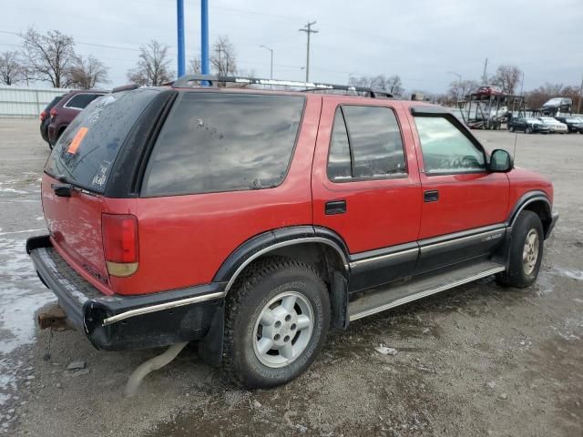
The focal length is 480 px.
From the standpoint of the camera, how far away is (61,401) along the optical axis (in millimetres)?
2826

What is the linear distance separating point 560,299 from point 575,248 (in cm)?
208

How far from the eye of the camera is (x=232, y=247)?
105 inches

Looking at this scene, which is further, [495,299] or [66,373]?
[495,299]

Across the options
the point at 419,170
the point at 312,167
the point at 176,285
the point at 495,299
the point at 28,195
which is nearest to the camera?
the point at 176,285

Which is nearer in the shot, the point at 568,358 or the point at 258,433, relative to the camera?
the point at 258,433

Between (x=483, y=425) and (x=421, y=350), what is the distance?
0.85m

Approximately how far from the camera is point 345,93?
149 inches

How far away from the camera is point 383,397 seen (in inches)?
116

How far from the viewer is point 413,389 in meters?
3.04

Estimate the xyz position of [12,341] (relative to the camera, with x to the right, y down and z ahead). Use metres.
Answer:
(-2.02, 0.89, 3.46)

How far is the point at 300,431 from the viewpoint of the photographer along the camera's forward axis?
8.61 feet

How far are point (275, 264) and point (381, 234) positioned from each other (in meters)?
0.92

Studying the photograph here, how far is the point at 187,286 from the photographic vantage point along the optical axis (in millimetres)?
2549

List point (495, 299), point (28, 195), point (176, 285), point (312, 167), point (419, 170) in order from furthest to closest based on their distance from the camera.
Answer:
point (28, 195) > point (495, 299) > point (419, 170) > point (312, 167) > point (176, 285)

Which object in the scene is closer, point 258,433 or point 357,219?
point 258,433

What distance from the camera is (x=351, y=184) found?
3195 millimetres

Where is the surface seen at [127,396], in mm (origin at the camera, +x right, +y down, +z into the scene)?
(-986, 1074, 2881)

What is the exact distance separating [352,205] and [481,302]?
2118 mm

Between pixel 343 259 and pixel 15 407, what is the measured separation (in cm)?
215

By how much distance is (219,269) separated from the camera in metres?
2.63

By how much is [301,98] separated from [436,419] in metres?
2.12

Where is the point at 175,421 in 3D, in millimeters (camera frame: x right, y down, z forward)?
(-653, 1140, 2686)
